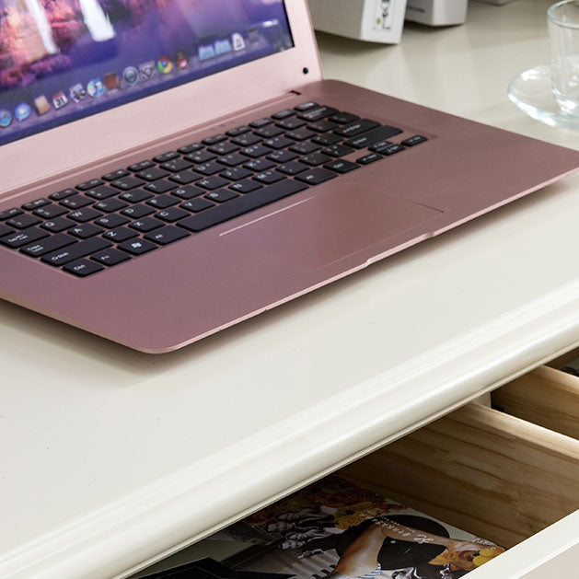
(1) Give me the direct distance from the ctrl key located at (83, 268) to the black keyboard key located at (241, 204). A rough figure will do. Spell it out.
Solution: One hundred eleven millimetres
